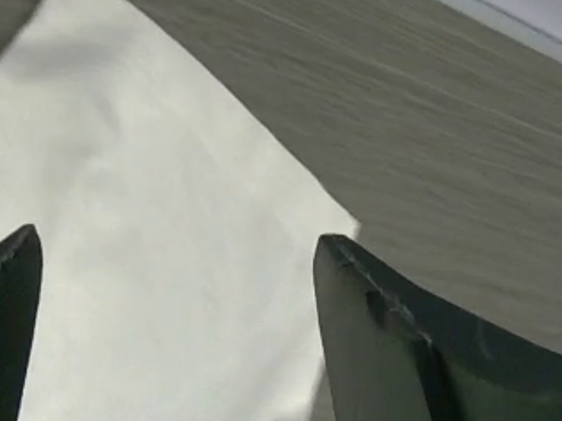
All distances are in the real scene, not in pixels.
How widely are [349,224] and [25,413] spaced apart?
0.168m

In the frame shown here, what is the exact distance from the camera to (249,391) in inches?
12.75

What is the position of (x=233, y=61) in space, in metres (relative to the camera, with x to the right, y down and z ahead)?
(-0.021, -0.066, 0.303)

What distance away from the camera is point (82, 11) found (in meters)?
0.266

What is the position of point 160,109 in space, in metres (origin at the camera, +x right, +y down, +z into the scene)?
(-0.050, -0.043, 0.288)

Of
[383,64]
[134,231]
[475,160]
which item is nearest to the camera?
[134,231]

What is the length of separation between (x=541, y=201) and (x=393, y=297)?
33.2 centimetres

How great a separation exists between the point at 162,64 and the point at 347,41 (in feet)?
0.314

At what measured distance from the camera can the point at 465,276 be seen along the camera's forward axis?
15.24 inches

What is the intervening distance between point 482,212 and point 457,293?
0.046 m

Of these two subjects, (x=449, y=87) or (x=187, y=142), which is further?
(x=449, y=87)

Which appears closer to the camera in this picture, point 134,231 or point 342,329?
point 342,329

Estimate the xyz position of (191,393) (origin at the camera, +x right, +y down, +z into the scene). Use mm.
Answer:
(-40, 80, 309)

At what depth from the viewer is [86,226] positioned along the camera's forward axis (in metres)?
0.277

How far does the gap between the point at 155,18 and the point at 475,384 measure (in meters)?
0.241

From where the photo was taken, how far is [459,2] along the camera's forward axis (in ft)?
1.207

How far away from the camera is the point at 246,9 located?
303 mm

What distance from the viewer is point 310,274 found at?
1.094ft

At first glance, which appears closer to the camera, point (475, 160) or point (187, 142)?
point (187, 142)

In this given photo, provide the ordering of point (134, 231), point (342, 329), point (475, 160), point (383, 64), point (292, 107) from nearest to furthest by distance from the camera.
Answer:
point (342, 329) < point (134, 231) < point (292, 107) < point (383, 64) < point (475, 160)

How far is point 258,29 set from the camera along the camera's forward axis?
30.8 centimetres

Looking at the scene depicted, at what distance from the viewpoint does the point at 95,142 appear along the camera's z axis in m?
0.275

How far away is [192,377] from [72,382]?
0.054 metres
